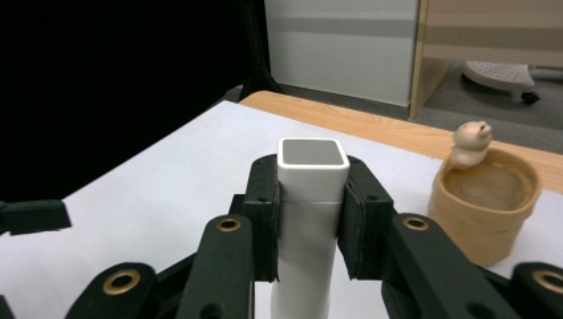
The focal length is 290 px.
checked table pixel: checked table not visible
more remote of the spot at <276, 103> and the spot at <252, 213>: the spot at <276, 103>
camera-to-white square tube distance: 9 centimetres
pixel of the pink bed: not found
the spot at <37, 301> distance from lens: 30 centimetres
